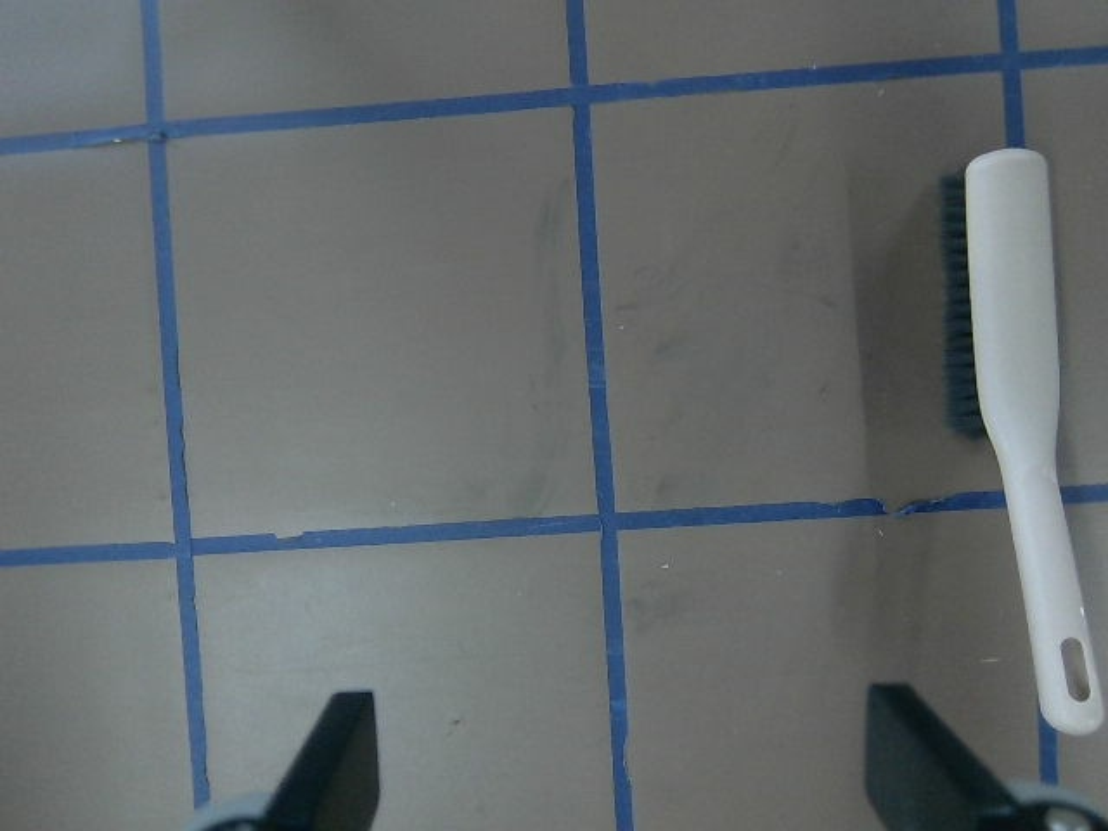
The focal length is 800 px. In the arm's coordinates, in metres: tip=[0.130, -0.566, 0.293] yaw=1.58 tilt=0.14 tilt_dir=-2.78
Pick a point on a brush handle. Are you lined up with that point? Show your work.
Brush handle: at (1006, 180)
Spot straight below the gripper: (606, 536)
Gap right in the image: about 0.197 m
Gap up in the image: about 0.178 m
Image right, in the arm's axes = (cos(yaw), sin(yaw)) = (cos(1.58), sin(1.58)) = (-0.009, 1.000)
Image up, in the arm's axes = (-sin(yaw), cos(yaw)) = (-1.000, -0.009)
Move = gap right * image right + gap up * image up = 0.197 * (-0.009, 1.000) + 0.178 * (-1.000, -0.009) = (-0.180, 0.195) m
New position = tip + move = (0.130, -0.566) + (-0.180, 0.195) = (-0.050, -0.371) m
Length of the move = sqrt((-0.180)^2 + 0.195^2) = 0.265 m
Lined up (within 0.02 m)? 0.265 >= 0.02, so no
